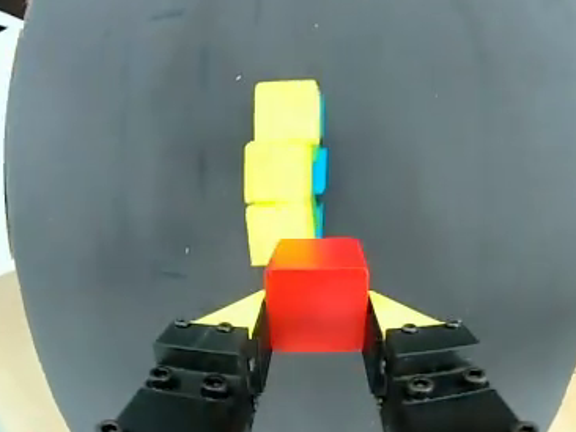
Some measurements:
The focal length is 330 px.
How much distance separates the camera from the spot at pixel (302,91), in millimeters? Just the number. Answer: 155
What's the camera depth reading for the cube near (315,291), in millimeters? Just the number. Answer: 99
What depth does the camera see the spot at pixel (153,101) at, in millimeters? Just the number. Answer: 262
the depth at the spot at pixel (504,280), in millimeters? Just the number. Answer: 234
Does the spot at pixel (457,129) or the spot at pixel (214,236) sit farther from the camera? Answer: spot at pixel (214,236)
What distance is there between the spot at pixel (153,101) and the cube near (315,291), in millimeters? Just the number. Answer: 239
